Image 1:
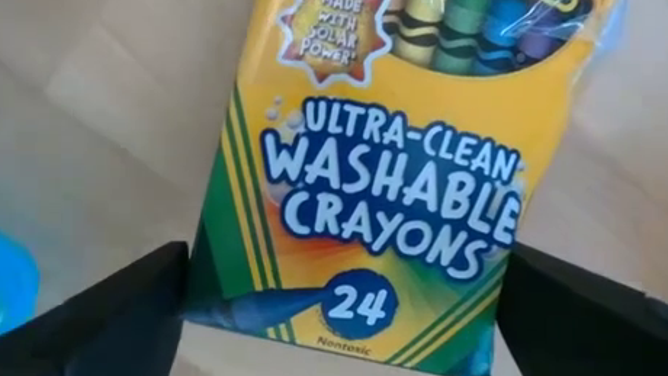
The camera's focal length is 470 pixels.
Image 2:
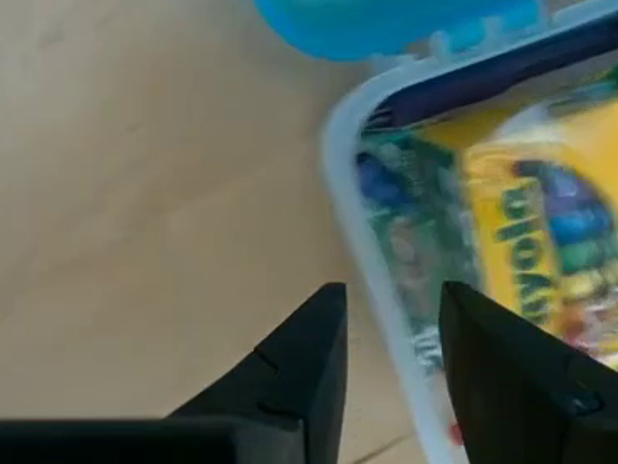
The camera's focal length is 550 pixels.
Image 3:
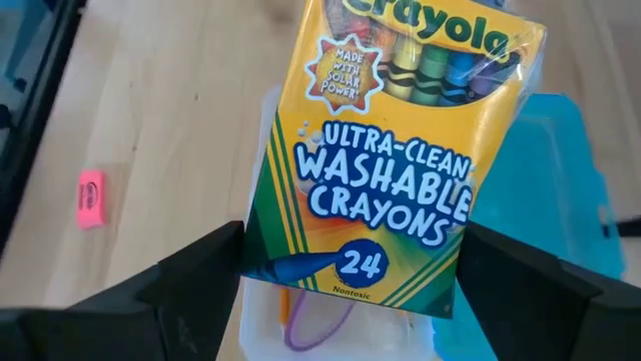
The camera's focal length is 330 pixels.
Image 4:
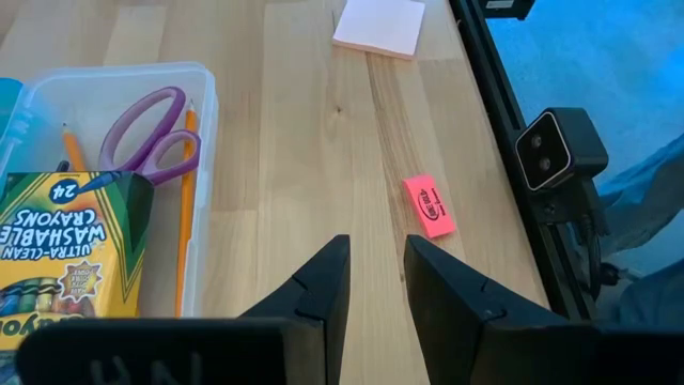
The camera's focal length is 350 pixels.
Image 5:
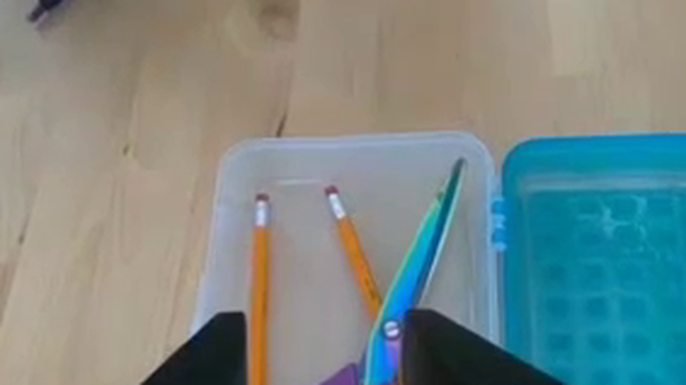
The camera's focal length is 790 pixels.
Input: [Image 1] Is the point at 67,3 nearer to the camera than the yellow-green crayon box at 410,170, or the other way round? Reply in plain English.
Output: In the depth comparison of the yellow-green crayon box at 410,170 and the point at 67,3, the closer one is the yellow-green crayon box at 410,170.
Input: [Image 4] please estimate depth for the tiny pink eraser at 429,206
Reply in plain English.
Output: Along the camera's viewing axis, the tiny pink eraser at 429,206 is 24.2 cm out.
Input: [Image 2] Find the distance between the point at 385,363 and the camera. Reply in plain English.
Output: The z-distance from the camera to the point at 385,363 is 16.4 cm.
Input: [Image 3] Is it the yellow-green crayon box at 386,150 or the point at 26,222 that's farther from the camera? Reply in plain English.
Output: Of the yellow-green crayon box at 386,150 and the point at 26,222, the one sitting further away is the point at 26,222.
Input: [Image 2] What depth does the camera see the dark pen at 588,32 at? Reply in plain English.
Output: The dark pen at 588,32 appears at a camera distance of 13.8 cm.
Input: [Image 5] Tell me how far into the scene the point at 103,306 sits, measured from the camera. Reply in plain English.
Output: The distance between the lens and the point at 103,306 is 39.6 cm.
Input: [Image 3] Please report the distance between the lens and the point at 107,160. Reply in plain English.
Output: The image puts the point at 107,160 at a depth of 29.8 cm.
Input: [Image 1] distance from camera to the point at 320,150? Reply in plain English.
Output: From the lens, the point at 320,150 is about 8.9 cm away.
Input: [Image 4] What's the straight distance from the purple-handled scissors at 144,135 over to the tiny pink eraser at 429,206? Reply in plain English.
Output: Measured in 3D, the distance from the purple-handled scissors at 144,135 to the tiny pink eraser at 429,206 is 22.2 cm.
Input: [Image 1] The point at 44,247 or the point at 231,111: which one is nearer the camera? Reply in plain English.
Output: Between the point at 44,247 and the point at 231,111, the one closer to the camera is the point at 231,111.
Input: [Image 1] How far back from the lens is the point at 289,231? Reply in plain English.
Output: The estimated depth of the point at 289,231 from the camera is 8.9 cm.
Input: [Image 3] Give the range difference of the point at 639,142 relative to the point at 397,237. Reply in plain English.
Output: The front-to-back separation from the point at 397,237 back to the point at 639,142 is 21.0 cm.
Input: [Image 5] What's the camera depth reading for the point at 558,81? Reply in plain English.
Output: The distance between the lens and the point at 558,81 is 43.2 cm.
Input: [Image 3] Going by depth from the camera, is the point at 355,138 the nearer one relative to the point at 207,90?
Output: Yes
